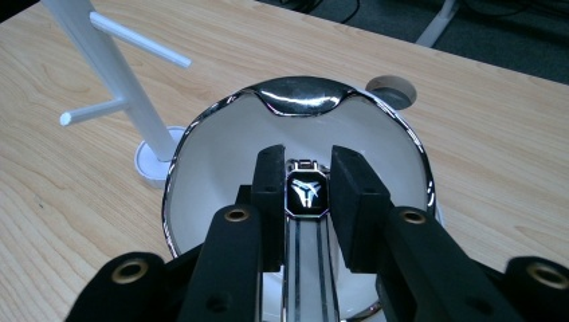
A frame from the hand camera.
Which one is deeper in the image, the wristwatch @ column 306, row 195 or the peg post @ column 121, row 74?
The peg post
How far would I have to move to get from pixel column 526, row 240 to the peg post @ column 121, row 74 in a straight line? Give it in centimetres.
Approx. 29.4 centimetres
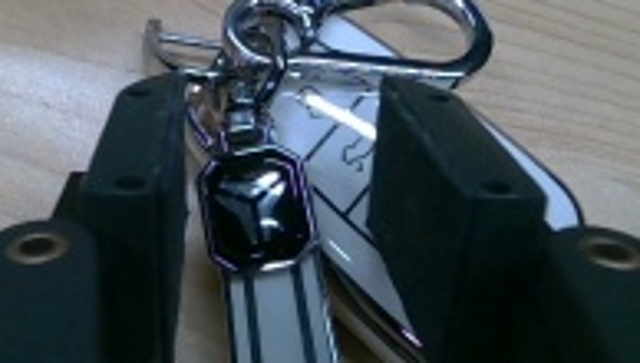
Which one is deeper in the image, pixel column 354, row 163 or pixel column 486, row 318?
Pixel column 354, row 163
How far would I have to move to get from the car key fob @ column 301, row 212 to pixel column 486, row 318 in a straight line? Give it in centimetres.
Approx. 2.7 centimetres
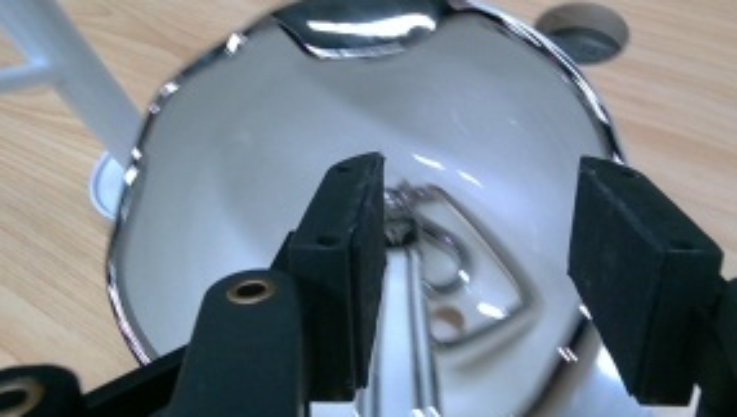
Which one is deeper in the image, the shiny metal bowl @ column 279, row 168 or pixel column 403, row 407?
The shiny metal bowl @ column 279, row 168
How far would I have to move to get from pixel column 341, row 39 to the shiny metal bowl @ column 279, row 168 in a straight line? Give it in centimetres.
Approx. 7.8 centimetres
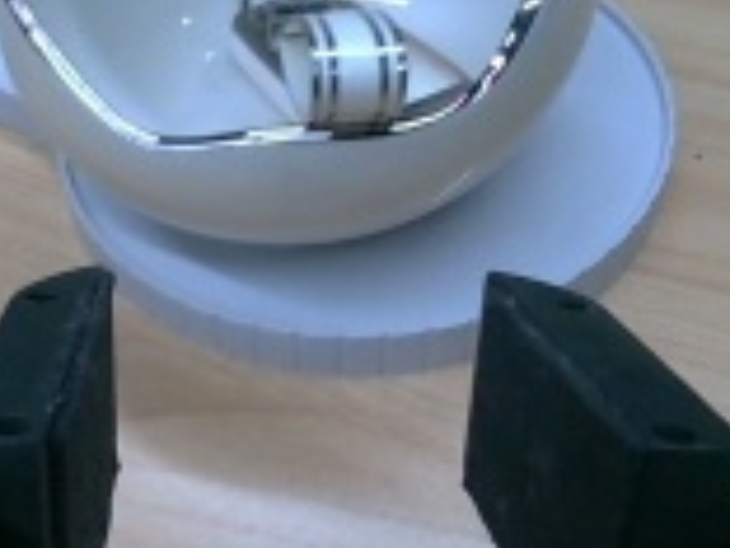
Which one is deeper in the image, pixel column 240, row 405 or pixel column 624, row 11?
Pixel column 624, row 11
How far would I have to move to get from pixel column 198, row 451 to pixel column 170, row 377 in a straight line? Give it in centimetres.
Approx. 2.3 centimetres
